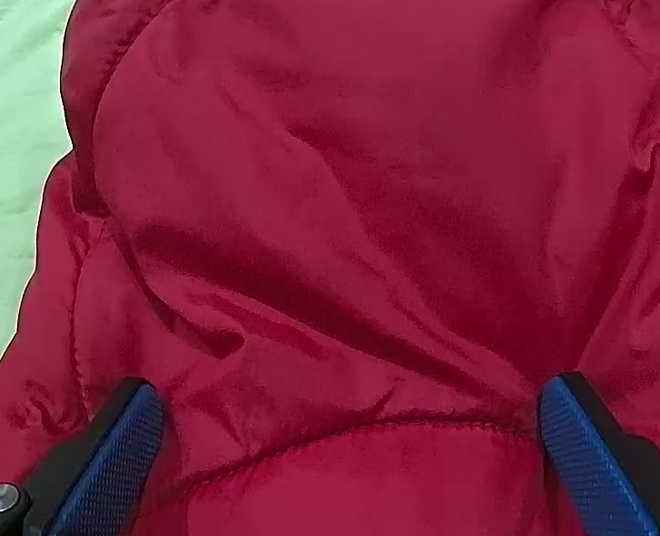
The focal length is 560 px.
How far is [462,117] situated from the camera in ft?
0.393

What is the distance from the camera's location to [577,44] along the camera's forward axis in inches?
5.08

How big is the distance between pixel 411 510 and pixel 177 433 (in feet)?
0.169

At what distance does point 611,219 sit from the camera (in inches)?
4.54

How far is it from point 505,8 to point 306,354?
97mm

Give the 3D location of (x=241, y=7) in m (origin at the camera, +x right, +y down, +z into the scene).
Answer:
(-0.023, -0.067, 0.133)

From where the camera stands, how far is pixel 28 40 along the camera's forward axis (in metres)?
0.343

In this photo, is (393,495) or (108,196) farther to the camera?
(108,196)

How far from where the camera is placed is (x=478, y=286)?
0.384 ft

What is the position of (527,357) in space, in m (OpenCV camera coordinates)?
(0.043, 0.020, 0.116)

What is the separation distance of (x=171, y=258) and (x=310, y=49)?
0.195 ft

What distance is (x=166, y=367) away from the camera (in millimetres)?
122

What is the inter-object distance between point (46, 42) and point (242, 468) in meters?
0.352

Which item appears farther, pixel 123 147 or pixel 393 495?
pixel 123 147

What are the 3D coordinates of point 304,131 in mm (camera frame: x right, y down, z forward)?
(-6, -32, 128)

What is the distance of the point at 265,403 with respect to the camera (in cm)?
11.3

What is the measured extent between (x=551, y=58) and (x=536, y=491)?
4.05 inches

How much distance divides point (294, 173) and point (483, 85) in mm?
48

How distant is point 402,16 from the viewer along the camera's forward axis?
12.5 cm

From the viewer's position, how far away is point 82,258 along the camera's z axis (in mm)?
140
